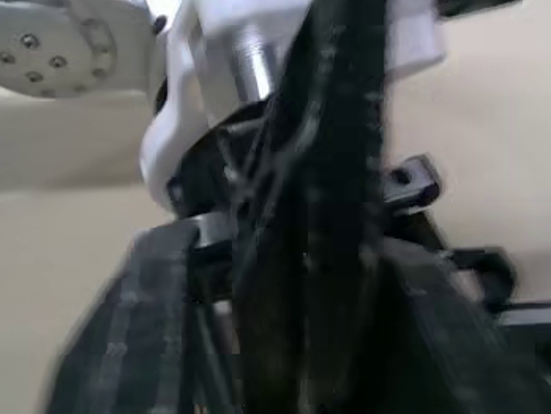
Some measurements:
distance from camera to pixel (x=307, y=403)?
That's 7.9 cm.
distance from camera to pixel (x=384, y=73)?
That's 6.5 cm.
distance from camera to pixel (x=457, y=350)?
That's 6.7 cm.
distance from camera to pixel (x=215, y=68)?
That's 11.7 cm.
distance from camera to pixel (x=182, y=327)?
That's 6.4 cm.
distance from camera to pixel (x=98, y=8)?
That's 19.2 cm.
